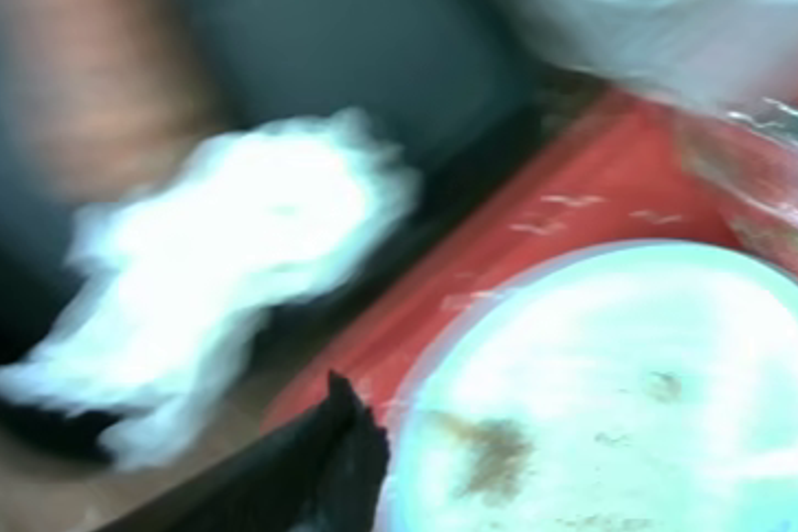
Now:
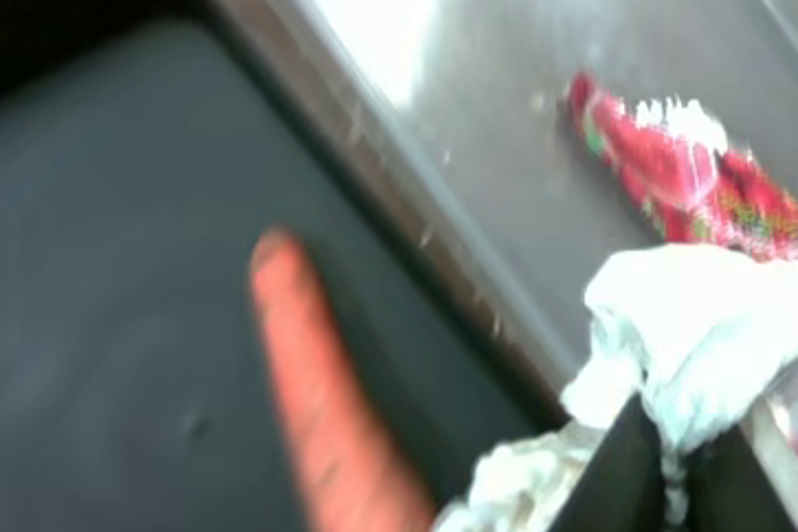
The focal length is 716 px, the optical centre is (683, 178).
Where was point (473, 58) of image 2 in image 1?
out of view
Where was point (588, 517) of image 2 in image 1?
on the gripper
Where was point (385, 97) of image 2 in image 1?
out of view
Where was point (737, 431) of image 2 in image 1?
on the gripper
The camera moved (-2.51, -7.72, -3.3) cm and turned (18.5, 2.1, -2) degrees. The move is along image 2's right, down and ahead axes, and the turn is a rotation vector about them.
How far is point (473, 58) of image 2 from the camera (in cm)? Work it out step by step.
In image 1: out of view, so can't triangulate
Depth ≈ 28.8 cm
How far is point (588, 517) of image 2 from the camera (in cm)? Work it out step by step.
In image 1: it moves with the camera, so can't triangulate
Depth ≈ 6.2 cm
